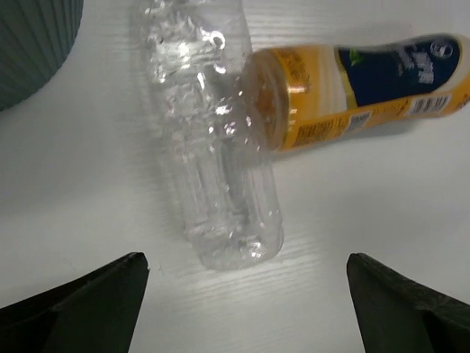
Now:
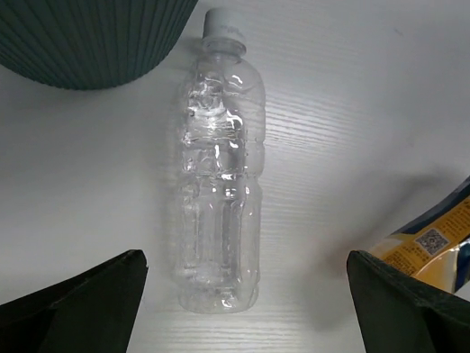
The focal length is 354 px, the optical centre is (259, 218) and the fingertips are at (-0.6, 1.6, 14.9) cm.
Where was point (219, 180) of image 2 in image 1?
[213, 117]
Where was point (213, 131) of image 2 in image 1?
[190, 58]
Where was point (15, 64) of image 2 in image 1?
out of view
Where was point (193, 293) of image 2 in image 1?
[213, 249]
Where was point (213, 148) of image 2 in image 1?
[195, 79]
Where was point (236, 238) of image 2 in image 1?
[248, 180]
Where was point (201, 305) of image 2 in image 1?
[227, 261]
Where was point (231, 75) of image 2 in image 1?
out of view
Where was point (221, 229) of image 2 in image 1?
[225, 173]
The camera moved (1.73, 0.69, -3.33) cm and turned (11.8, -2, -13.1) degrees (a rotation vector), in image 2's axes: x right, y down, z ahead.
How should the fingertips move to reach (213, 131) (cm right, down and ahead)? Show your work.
Same point in image 1: (190, 58)
Lens distortion: small
Corrected for the turn = (190, 58) rotated by (-11.8, 2, 13.1) degrees = (234, 130)
Parallax in x = 234 - 213 = 21 px
Pixels from centre = 234 - 259 = -25 px
Depth = (focal length · move right - pixels from centre · move ahead) / parallax = (354 · 1.73 - (-25) · (-3.33)) / 21 = (612.42 - 83.25) / 21 = 529.17 / 21 = 25.2 cm
Right of the camera = (x - centre x) · depth / focal length = (213 - 259) · 25.2 / 354 = -3.3 cm
Down from the camera = (y - centre y) · depth / focal length = (131 - 218) · 25.2 / 354 = -6.2 cm
From the fingertips = (right, down, depth) - fingertips = (-3.3, -6.2, 25.2) - (-0.6, 1.6, 14.9) = (-2.7, -7.8, 10.3) cm
Between the fingers? no
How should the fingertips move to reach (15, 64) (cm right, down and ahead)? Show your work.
Same point in image 1: out of view, so can't triangulate
Depth by eye ≈ 20.9 cm
Right of the camera ≈ -14.6 cm
Down from the camera ≈ -9.2 cm
From the fingertips = (right, down, depth) - fingertips = (-14.6, -9.2, 20.9) - (-0.6, 1.6, 14.9) = (-14.0, -10.8, 6.0) cm
Between the fingers? no
